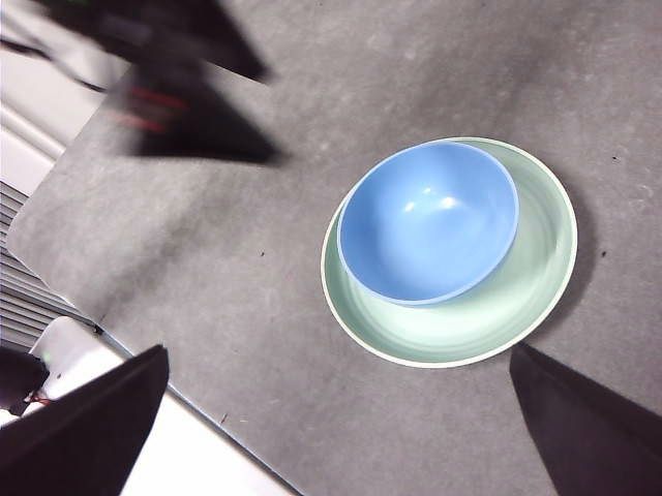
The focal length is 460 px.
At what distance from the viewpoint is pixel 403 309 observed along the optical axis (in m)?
0.376

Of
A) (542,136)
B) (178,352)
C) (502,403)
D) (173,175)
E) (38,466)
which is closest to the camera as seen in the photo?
(38,466)

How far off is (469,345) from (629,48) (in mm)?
294

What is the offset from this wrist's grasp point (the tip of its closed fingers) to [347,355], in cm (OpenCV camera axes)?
(0.5, 6.1, 26.1)

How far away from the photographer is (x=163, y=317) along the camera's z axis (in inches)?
19.28

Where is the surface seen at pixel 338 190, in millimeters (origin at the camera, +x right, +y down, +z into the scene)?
(-1, -56, 467)

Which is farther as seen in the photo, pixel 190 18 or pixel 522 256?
pixel 522 256

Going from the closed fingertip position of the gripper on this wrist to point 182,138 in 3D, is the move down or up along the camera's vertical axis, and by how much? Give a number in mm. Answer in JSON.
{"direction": "up", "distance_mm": 91}

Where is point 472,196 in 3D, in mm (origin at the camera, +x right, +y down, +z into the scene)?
(109, -41, 382)

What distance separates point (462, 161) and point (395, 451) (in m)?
0.223

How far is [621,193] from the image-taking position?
349 millimetres

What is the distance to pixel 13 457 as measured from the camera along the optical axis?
0.239ft

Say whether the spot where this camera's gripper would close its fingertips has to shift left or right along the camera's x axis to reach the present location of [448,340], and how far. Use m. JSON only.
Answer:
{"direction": "right", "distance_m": 0.080}

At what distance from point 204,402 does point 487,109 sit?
1.227ft

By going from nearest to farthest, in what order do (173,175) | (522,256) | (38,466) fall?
(38,466) → (522,256) → (173,175)

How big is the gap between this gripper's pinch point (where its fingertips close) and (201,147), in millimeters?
189

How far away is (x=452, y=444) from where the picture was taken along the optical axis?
32.1cm

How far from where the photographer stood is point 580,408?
3.60 inches

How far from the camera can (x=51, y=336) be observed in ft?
1.806

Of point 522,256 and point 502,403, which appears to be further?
point 522,256

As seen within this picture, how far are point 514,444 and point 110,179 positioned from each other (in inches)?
23.62

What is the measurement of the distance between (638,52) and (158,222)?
0.519 metres

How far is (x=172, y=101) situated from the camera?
10.12 inches

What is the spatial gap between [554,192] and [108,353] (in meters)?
0.461

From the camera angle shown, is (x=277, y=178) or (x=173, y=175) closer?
(x=277, y=178)

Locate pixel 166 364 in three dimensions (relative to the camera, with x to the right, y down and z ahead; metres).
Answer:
(-0.046, 0.031, 0.124)

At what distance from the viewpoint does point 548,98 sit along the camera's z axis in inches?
16.24
